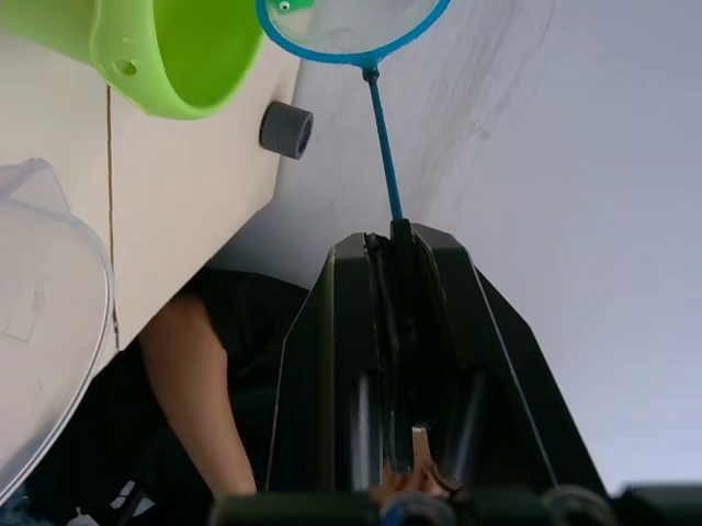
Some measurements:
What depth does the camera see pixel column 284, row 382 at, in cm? 6.2 centimetres
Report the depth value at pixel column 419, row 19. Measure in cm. 15.1 centimetres
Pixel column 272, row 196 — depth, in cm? 72.0 centimetres
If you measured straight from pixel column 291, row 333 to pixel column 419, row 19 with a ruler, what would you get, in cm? 13.2 centimetres
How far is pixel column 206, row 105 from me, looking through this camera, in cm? 18.7 centimetres
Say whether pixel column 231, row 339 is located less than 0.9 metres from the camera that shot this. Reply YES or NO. YES
